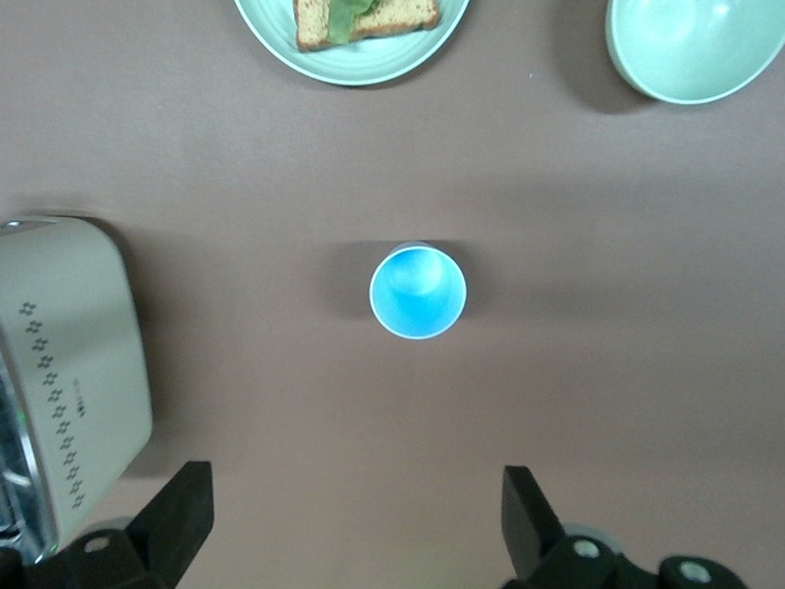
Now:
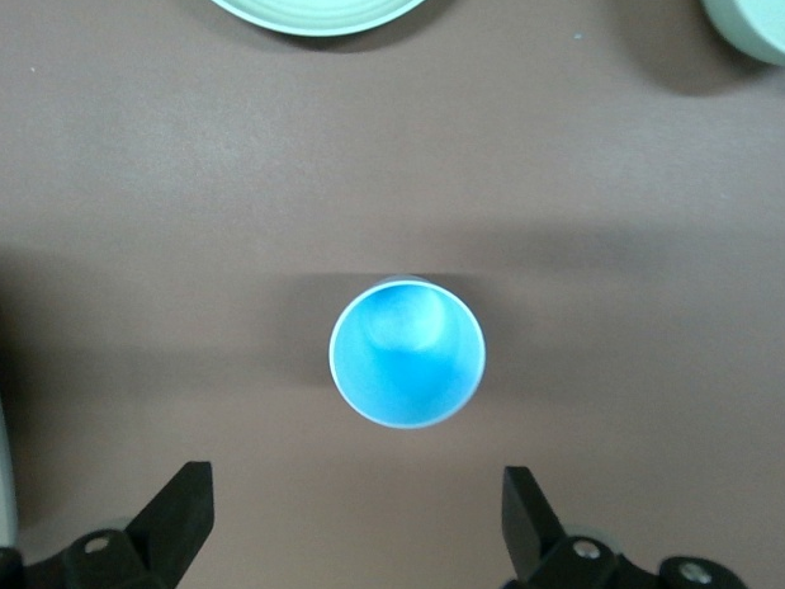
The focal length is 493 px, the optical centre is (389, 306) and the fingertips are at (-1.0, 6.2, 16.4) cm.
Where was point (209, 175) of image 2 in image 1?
[279, 176]
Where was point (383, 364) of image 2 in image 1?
[402, 303]
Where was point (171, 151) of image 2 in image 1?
[253, 160]
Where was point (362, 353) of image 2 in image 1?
[388, 295]
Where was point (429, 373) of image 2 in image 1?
[432, 307]
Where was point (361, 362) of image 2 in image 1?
[388, 301]
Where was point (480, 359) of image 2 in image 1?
[463, 296]
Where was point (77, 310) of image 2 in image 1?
[190, 270]
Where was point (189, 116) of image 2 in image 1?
[265, 135]
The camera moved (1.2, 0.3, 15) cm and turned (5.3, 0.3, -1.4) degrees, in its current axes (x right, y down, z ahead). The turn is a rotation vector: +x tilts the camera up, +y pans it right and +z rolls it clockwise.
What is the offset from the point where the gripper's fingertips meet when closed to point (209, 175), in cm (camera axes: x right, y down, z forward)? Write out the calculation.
Same point in image 1: (279, 176)
Lens distortion: small
With the camera's turn undone = (279, 176) rotated by (-5.3, -0.3, 1.4) degrees = (281, 221)
Parallax in x = 281 - 209 = 72 px
Pixels from centre = 281 - 389 = -108 px
Depth = (focal length · move right - pixels from centre · move ahead) / parallax = (493 · 1.2 - (-108) · 15) / 72 = (591.6 - (-1620)) / 72 = 2211.6 / 72 = 30.7 cm
Right of the camera = (x - centre x) · depth / focal length = (209 - 389) · 30.7 / 493 = -11.2 cm
Down from the camera = (y - centre y) · depth / focal length = (175 - 306) · 30.7 / 493 = -8.2 cm
From the fingertips = (right, down, depth) - fingertips = (-11.2, -8.2, 30.7) - (-1.0, 6.2, 16.4) = (-10.2, -14.4, 14.3) cm
Is that point where the fingertips would close? no
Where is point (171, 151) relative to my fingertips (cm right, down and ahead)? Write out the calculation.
Same point in image 1: (253, 160)
Lens distortion: small
With the camera's turn undone = (253, 160) rotated by (-5.3, -0.3, 1.4) degrees = (256, 205)
Parallax in x = 256 - 171 = 85 px
Pixels from centre = 256 - 389 = -133 px
Depth = (focal length · move right - pixels from centre · move ahead) / parallax = (493 · 1.2 - (-133) · 15) / 85 = (591.6 - (-1995)) / 85 = 2586.6 / 85 = 30.4 cm
Right of the camera = (x - centre x) · depth / focal length = (171 - 389) · 30.4 / 493 = -13.4 cm
Down from the camera = (y - centre y) · depth / focal length = (151 - 306) · 30.4 / 493 = -9.6 cm
From the fingertips = (right, down, depth) - fingertips = (-13.4, -9.6, 30.4) - (-1.0, 6.2, 16.4) = (-12.4, -15.8, 14.0) cm
Is that point where the fingertips would close? no
